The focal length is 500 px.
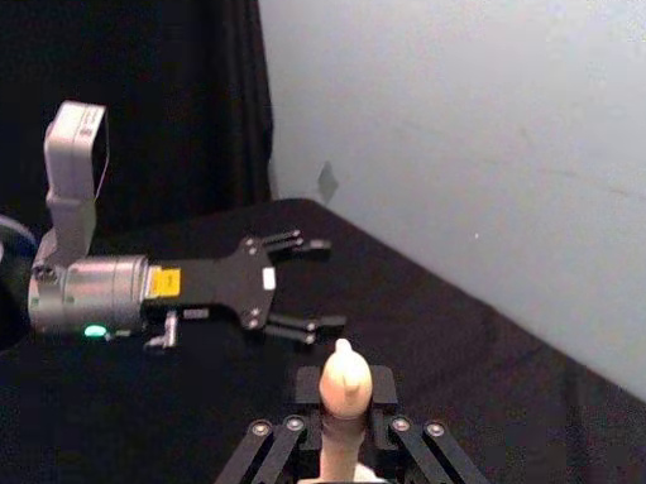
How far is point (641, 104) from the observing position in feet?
1.252

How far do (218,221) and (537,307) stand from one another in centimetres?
51.0

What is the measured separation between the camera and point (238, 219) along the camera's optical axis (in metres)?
0.830

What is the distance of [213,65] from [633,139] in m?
0.736

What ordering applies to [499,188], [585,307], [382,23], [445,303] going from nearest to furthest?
1. [585,307]
2. [499,188]
3. [445,303]
4. [382,23]

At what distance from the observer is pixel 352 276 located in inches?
25.45

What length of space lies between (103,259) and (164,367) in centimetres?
17.1

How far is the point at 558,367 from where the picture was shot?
47.4 cm

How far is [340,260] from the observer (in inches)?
26.90

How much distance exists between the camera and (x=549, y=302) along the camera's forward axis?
0.506 meters

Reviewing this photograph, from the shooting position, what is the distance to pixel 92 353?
51.3 cm

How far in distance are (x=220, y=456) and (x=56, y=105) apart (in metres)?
0.689

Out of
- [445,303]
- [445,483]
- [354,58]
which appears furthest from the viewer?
[354,58]

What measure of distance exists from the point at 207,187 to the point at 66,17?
37.8 centimetres

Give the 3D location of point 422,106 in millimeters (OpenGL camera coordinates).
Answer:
(120, 163, -595)

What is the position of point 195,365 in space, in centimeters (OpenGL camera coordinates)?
(-12.6, -12.2, -49.4)

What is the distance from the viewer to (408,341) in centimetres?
52.0

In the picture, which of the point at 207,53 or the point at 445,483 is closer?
the point at 445,483

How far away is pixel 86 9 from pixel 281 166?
42.7 centimetres

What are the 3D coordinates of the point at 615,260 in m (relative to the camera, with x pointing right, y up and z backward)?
(0.256, -0.016, -0.435)

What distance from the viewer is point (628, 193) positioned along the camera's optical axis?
1.341ft

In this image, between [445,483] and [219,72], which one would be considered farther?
[219,72]

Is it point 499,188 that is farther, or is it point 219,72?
point 219,72
